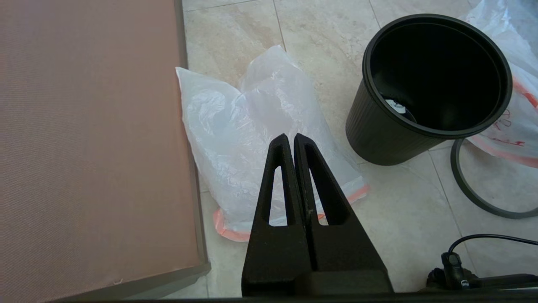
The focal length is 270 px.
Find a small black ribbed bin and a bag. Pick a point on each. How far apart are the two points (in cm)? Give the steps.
Small black ribbed bin: pixel (436, 68), depth: about 60.0 cm
Bag: pixel (236, 119), depth: about 66.3 cm
Difference across the image: about 46.1 cm
Depth difference = 66.3 - 60.0 = 6.3 cm
Total distance = sqrt(difference across the image^2 + depth difference^2) = sqrt(46.1^2 + 6.3^2) = 46.5 cm
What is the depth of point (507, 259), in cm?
62.6
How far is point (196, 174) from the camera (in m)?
0.681
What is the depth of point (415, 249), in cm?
63.8
